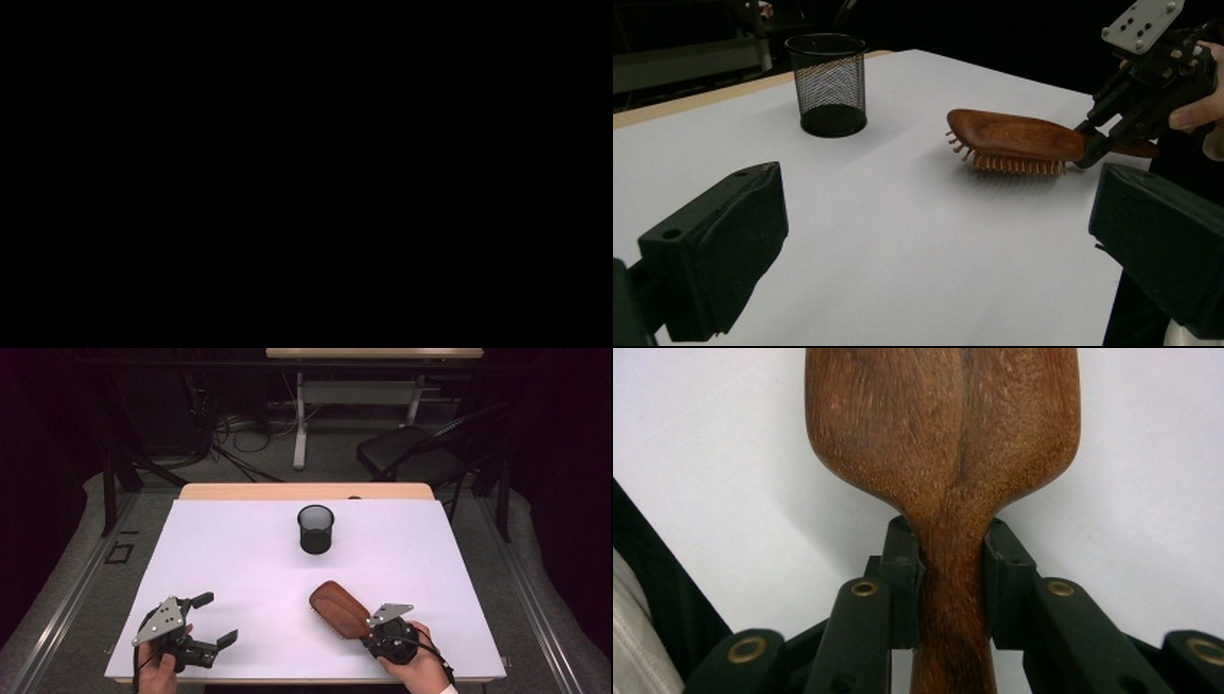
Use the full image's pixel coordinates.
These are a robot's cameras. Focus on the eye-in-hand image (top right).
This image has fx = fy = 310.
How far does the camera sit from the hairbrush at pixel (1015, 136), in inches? 11.6 inches.
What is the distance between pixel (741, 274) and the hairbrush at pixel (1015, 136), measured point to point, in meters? 0.266 meters.
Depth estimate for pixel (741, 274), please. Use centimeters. 7.0 centimeters.
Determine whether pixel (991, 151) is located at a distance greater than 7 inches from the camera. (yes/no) Yes.
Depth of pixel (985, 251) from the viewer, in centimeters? 24.7 centimeters.
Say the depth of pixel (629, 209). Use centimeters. 25.5 centimeters.
